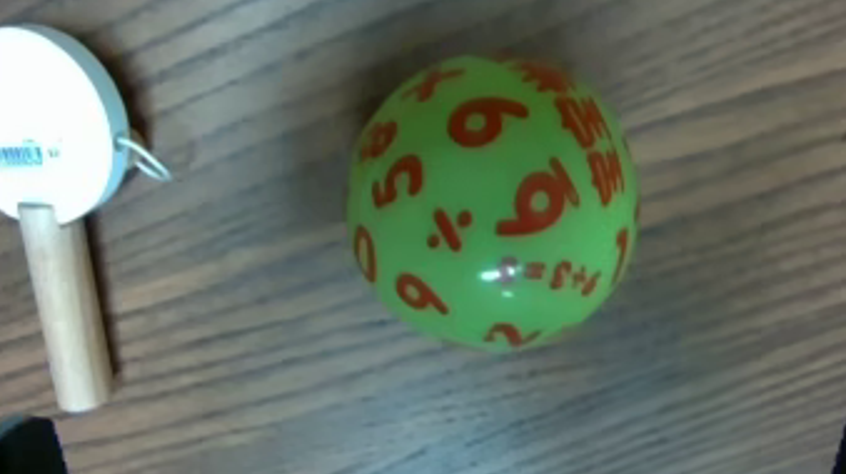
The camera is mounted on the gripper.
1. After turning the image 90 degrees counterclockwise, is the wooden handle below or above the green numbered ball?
Below
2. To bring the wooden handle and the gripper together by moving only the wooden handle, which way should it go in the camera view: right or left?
Right
